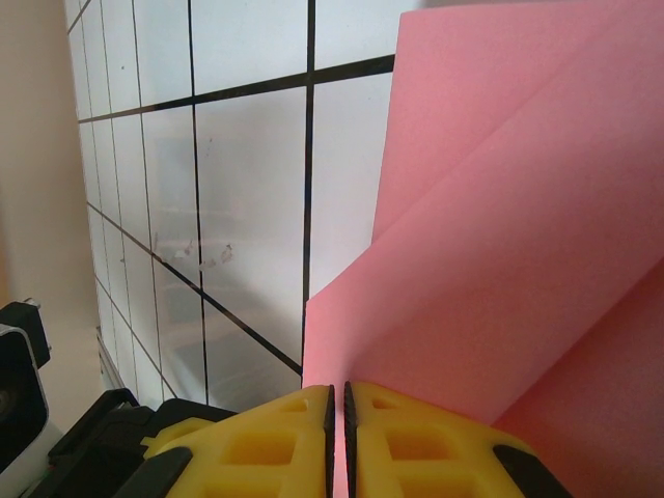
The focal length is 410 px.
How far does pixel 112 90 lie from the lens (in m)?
0.337

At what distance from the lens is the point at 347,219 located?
0.119m

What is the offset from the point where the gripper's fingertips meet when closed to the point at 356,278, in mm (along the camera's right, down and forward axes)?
(3, -29, -7)

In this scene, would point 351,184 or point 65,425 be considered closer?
point 351,184

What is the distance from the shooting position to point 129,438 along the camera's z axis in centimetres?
14.9

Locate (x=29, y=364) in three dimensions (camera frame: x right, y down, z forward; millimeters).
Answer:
(-90, 33, 121)

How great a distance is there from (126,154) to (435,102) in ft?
1.012

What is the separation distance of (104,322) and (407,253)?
0.584 m

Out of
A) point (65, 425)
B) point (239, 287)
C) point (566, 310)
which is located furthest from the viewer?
point (65, 425)

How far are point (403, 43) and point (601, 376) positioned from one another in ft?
0.250

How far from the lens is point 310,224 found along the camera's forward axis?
0.134 metres

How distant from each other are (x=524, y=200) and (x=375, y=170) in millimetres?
51

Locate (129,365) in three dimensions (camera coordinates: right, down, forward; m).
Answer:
(-0.220, 0.122, 0.442)

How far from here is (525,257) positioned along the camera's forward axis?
61 mm

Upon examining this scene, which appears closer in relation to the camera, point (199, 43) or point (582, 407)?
point (582, 407)

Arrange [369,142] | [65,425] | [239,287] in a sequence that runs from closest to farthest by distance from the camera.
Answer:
[369,142], [239,287], [65,425]

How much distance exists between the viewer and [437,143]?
0.083 metres

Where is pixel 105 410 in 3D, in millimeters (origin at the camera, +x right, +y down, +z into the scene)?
(-95, 66, 171)

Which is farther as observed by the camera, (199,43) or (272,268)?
(199,43)

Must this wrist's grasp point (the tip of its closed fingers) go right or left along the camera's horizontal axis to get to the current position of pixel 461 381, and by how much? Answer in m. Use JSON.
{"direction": "right", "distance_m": 0.020}

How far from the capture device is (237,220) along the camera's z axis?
0.581ft

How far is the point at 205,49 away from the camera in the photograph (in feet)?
0.592

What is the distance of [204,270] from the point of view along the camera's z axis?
21.6 centimetres

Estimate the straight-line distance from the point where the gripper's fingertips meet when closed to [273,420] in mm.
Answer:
25

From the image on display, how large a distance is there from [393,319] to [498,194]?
0.030 m

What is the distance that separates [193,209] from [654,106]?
0.203 meters

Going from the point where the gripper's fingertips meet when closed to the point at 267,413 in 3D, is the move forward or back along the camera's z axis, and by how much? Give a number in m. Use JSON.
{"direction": "back", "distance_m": 0.018}
